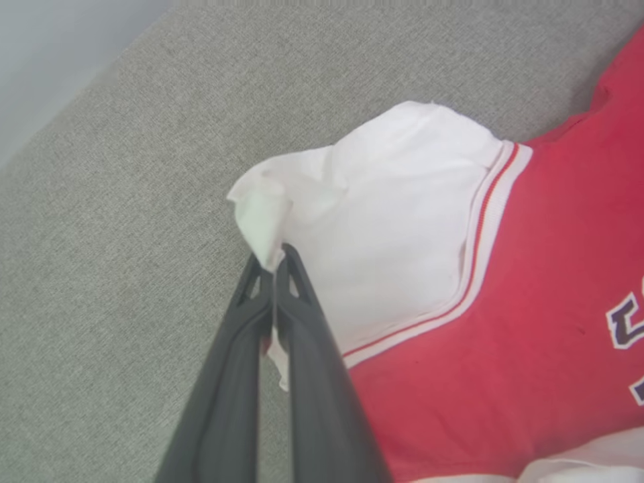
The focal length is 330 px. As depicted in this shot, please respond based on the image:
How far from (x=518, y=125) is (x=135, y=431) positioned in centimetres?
28.2

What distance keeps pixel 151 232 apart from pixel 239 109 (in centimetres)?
9.5

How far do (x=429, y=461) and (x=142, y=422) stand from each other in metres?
0.156

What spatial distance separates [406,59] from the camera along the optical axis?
0.669 feet

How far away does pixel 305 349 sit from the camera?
69 mm

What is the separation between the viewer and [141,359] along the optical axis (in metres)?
0.182

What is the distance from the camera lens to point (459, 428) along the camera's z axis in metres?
0.173

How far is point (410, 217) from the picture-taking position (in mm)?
180

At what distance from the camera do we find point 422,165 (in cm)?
18.1

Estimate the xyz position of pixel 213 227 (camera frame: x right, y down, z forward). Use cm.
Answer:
(-6.4, -0.9, 19.2)

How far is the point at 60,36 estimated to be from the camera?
296mm

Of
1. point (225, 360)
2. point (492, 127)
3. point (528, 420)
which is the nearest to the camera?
point (225, 360)

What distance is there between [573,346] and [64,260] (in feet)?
0.985

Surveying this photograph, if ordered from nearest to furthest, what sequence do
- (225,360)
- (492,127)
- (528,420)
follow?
1. (225,360)
2. (528,420)
3. (492,127)

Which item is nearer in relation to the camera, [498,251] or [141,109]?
[498,251]

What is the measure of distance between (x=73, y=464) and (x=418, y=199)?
0.249 meters

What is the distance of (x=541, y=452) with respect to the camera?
0.171 metres

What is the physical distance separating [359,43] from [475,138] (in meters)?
0.095

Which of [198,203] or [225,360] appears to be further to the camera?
[198,203]

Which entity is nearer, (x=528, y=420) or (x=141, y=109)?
(x=528, y=420)

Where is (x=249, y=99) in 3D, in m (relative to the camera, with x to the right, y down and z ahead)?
(-0.046, -0.092, 0.204)

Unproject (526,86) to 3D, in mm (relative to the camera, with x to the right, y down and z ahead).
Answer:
(122, -93, 200)

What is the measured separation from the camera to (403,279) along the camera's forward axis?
0.180 metres
